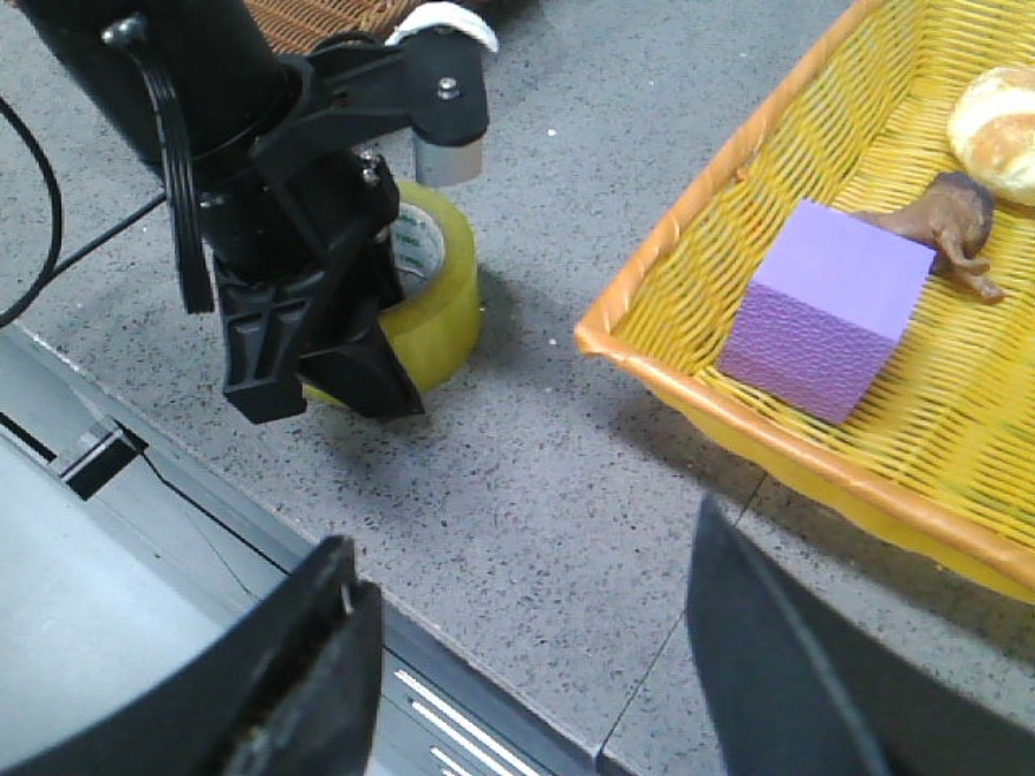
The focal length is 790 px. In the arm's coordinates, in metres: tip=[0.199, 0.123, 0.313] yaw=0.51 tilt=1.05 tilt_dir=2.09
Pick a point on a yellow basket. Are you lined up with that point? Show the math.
Yellow basket: at (929, 464)
Spot straight below the gripper: below the image
Error right in the image ≈ 0.166 m
Error up in the image ≈ 0.134 m
Image right, in the arm's axes = (cos(yaw), sin(yaw)) = (cos(0.51), sin(0.51)) = (0.873, 0.488)
Image up, in the arm's axes = (-sin(yaw), cos(yaw)) = (-0.488, 0.873)
Move = error right × image right + error up × image up = 0.166 × (0.873, 0.488) + 0.134 × (-0.488, 0.873) = (0.080, 0.198) m
Goal = tip + move = (0.199, 0.123) + (0.080, 0.198) = (0.279, 0.321) m
Length of the move = √(0.080² + 0.198²) = 0.214 m
Lined up (within 0.02 m)? 0.214 ≥ 0.02, so no
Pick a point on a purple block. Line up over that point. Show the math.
Purple block: at (835, 290)
Spot straight below the gripper: below the image
Error right in the image ≈ 0.121 m
Error up in the image ≈ 0.175 m
Image right, in the arm's axes = (cos(yaw), sin(yaw)) = (cos(0.51), sin(0.51)) = (0.873, 0.488)
Image up, in the arm's axes = (-sin(yaw), cos(yaw)) = (-0.488, 0.873)
Move = error right × image right + error up × image up = 0.121 × (0.873, 0.488) + 0.175 × (-0.488, 0.873) = (0.020, 0.212) m
Goal = tip + move = (0.199, 0.123) + (0.020, 0.212) = (0.219, 0.335) m
Length of the move = √(0.020² + 0.212²) = 0.213 m
Lined up before the move (within 0.02 m)? 0.213 ≥ 0.02, so no
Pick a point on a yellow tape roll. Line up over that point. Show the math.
Yellow tape roll: at (432, 327)
Spot straight below the gripper: below the image
Error right in the image ≈ -0.044 m
Error up in the image ≈ 0.190 m
Image right, in the arm's axes = (cos(yaw), sin(yaw)) = (cos(0.51), sin(0.51)) = (0.873, 0.488)
Image up, in the arm's axes = (-sin(yaw), cos(yaw)) = (-0.488, 0.873)
Move = error right × image right + error up × image up = -0.044 × (0.873, 0.488) + 0.190 × (-0.488, 0.873) = (-0.131, 0.144) m
Goal = tip + move = (0.199, 0.123) + (-0.131, 0.144) = (0.068, 0.267) m
Length of the move = √((-0.131)² + 0.144²) = 0.195 m
Lined up before the move (within 0.02 m)? 0.195 ≥ 0.02, so no
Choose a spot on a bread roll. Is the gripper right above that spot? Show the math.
Bread roll: at (993, 113)
Spot straight below the gripper: below the image
Error right in the image ≈ 0.247 m
Error up in the image ≈ 0.323 m
Image right, in the arm's axes = (cos(yaw), sin(yaw)) = (cos(0.51), sin(0.51)) = (0.873, 0.488)
Image up, in the arm's axes = (-sin(yaw), cos(yaw)) = (-0.488, 0.873)
Move = error right × image right + error up × image up = 0.247 × (0.873, 0.488) + 0.323 × (-0.488, 0.873) = (0.058, 0.403) m
Goal = tip + move = (0.199, 0.123) + (0.058, 0.403) = (0.257, 0.526) m
Length of the move = √(0.058² + 0.403²) = 0.407 m
Lined up (within 0.02 m)? 0.407 ≥ 0.02, so no
